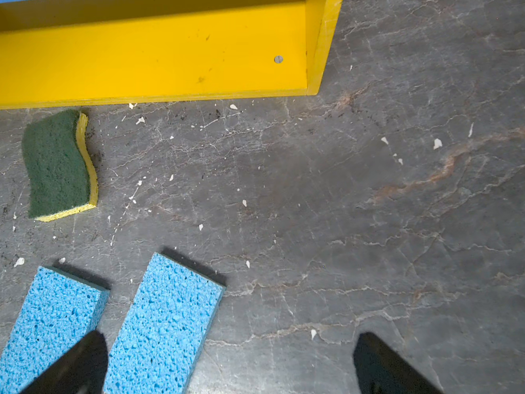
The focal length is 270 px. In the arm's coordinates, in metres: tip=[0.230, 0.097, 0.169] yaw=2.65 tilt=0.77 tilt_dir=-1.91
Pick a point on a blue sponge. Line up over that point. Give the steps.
Blue sponge: pixel (62, 308)
Where the gripper would land: (261, 303)
Error right in the picture ~ -0.191 m
Error up in the picture ~ -0.007 m
Picture right, in the arm's axes = (cos(yaw), sin(yaw)) = (cos(2.65), sin(2.65)) = (-0.882, 0.472)
Picture up, in the arm's axes = (-sin(yaw), cos(yaw)) = (-0.472, -0.882)
Move = error right * picture right + error up * picture up = -0.191 * (-0.882, 0.472) + (-0.007) * (-0.472, -0.882) = (0.172, -0.084) m
Goal = tip + move = (0.230, 0.097) + (0.172, -0.084) = (0.402, 0.013) m
Length of the move = sqrt(0.172**2 + (-0.084)**2) = 0.191 m
Already lined up (within 0.02 m)? 0.191 >= 0.02, so no
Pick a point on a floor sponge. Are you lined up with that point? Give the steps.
Floor sponge: pixel (54, 152)
Where the gripper would land: (261, 303)
Error right in the picture ~ -0.223 m
Error up in the picture ~ 0.143 m
Picture right, in the arm's axes = (cos(yaw), sin(yaw)) = (cos(2.65), sin(2.65)) = (-0.882, 0.472)
Picture up, in the arm's axes = (-sin(yaw), cos(yaw)) = (-0.472, -0.882)
Move = error right * picture right + error up * picture up = -0.223 * (-0.882, 0.472) + 0.143 * (-0.472, -0.882) = (0.129, -0.231) m
Goal = tip + move = (0.230, 0.097) + (0.129, -0.231) = (0.359, -0.134) m
Length of the move = sqrt(0.129**2 + (-0.231)**2) = 0.265 m
Lined up (within 0.02 m)? 0.265 >= 0.02, so no
